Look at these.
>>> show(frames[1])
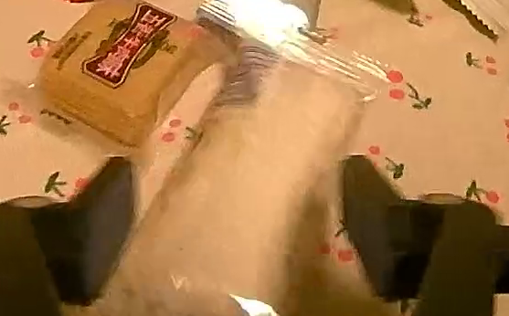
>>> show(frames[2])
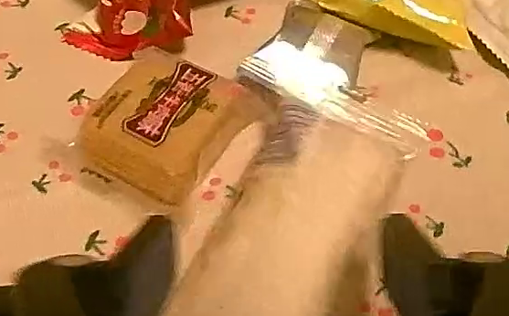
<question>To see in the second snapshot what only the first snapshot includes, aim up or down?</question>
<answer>down</answer>
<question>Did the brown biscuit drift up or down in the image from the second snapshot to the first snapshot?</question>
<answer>up</answer>
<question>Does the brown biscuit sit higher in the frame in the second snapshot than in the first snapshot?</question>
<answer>no</answer>
